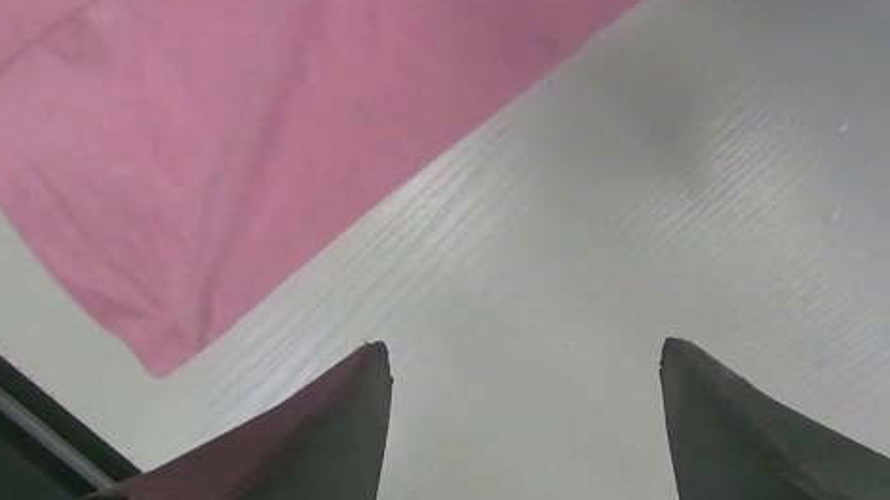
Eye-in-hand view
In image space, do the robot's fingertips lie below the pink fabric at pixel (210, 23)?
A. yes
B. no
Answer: A. yes
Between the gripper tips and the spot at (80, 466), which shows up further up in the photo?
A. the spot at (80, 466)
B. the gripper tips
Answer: B. the gripper tips
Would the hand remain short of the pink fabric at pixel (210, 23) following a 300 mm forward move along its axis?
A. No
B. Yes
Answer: A. No
